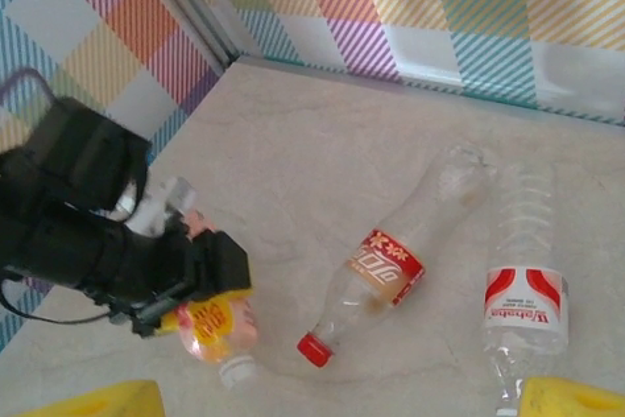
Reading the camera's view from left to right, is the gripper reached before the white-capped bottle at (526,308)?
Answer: Yes.
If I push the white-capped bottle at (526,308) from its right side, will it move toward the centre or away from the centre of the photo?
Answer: Toward the centre.
